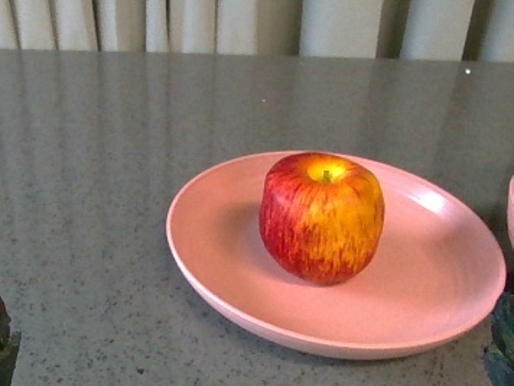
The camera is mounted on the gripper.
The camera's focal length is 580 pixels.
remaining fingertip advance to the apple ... 7in.
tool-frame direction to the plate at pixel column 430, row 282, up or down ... Down.
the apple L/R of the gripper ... Right.
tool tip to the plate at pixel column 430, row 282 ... 10in.
